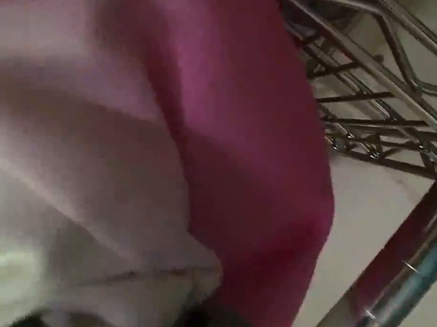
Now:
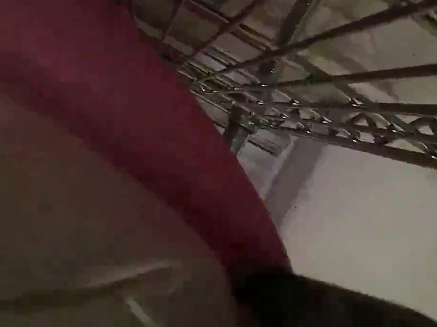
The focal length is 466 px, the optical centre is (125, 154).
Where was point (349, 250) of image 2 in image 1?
[337, 255]
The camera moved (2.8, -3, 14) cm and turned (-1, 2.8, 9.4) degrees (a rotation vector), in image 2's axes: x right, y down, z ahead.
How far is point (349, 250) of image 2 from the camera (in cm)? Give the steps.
In image 1: (337, 255)
Lens distortion: too large to triangulate
Depth by eye ~ 56.0 cm
